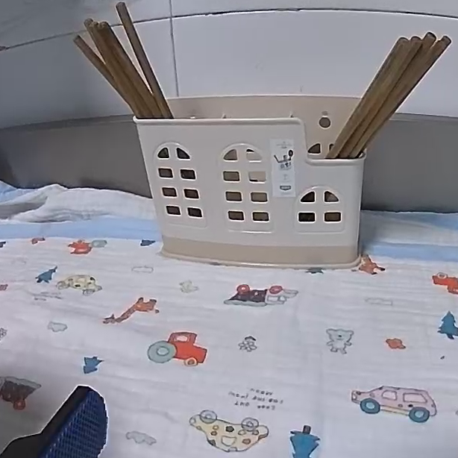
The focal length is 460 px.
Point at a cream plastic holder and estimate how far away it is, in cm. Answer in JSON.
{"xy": [245, 183], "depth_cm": 37.8}
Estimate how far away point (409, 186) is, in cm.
47.7
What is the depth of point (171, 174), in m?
0.389
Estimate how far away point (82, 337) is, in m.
0.343
